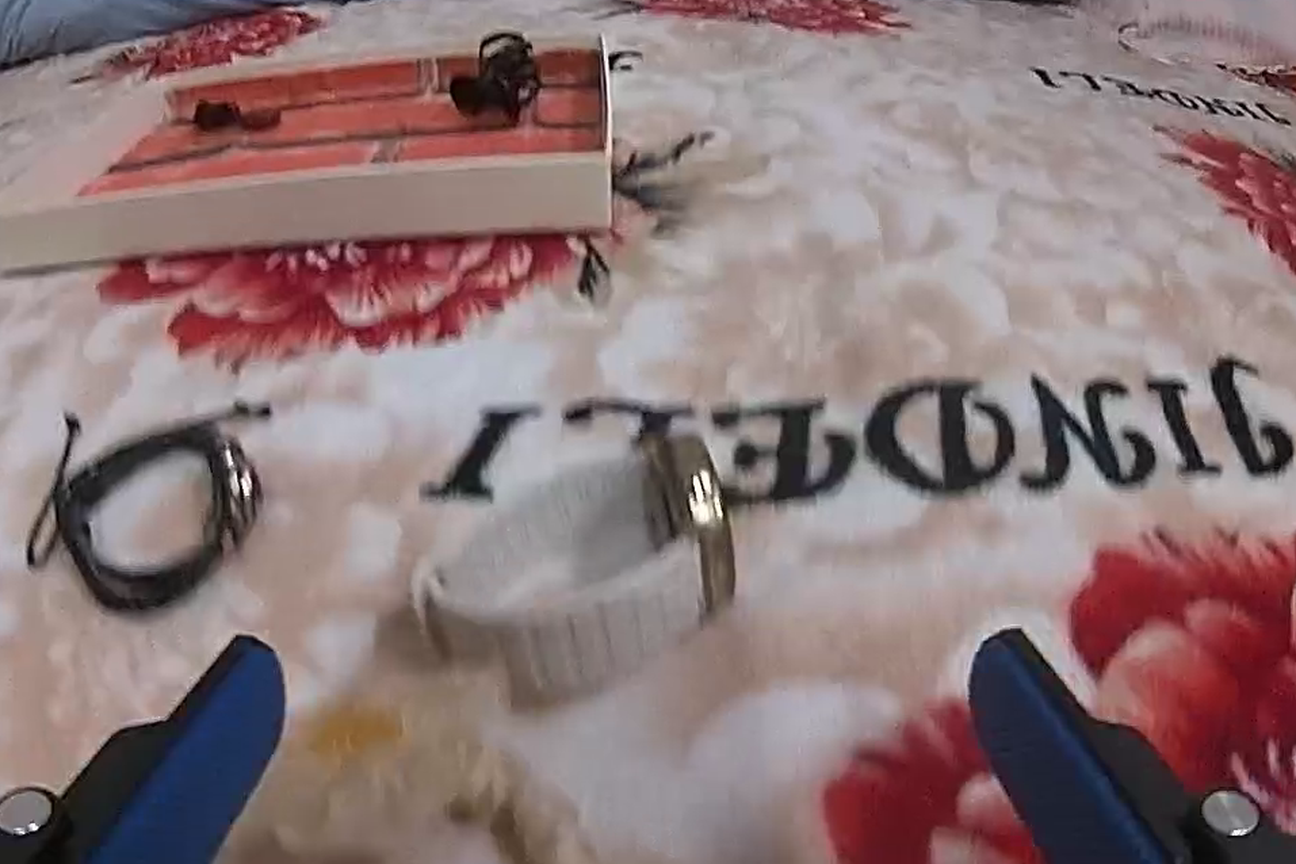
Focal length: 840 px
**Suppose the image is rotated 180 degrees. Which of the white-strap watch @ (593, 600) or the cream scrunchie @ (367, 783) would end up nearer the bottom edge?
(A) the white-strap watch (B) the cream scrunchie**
(A)

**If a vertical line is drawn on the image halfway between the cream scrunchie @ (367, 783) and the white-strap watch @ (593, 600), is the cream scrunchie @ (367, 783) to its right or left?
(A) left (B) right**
(A)

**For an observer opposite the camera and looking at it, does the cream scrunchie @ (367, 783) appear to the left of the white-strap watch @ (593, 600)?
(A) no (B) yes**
(A)

